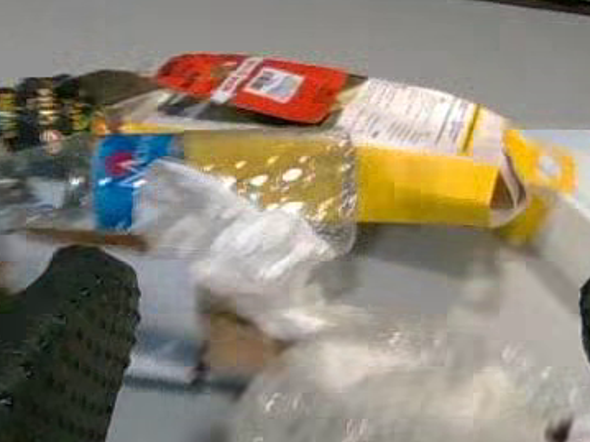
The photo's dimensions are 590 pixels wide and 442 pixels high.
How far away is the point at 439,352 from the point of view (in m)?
0.165

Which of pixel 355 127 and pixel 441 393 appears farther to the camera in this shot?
pixel 355 127

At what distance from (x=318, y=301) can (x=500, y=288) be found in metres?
0.118

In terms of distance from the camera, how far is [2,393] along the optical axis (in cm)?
6.4

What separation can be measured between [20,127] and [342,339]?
6.30 inches

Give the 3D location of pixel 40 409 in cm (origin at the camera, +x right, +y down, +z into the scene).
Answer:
(-2.6, 2.0, 7.0)

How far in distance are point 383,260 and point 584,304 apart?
0.635ft

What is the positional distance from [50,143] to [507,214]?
175 millimetres

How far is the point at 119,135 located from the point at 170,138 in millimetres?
18

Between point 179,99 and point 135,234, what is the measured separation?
0.364 feet

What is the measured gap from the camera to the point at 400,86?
1.018 feet

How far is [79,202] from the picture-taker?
219mm

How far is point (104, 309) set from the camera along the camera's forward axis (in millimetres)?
88

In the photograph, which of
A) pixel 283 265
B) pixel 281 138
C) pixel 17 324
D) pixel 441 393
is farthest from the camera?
pixel 281 138

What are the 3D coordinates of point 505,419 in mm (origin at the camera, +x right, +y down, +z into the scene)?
(48, 46, 152)

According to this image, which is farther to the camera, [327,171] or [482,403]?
[327,171]

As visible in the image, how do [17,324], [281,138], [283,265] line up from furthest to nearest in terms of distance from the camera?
[281,138], [283,265], [17,324]

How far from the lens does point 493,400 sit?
6.16 inches

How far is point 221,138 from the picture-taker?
0.243 metres

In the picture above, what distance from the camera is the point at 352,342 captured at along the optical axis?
0.539ft

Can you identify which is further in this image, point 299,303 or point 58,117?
point 58,117

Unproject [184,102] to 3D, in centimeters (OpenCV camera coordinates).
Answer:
(-4.6, -5.0, 28.2)

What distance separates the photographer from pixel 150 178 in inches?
7.36
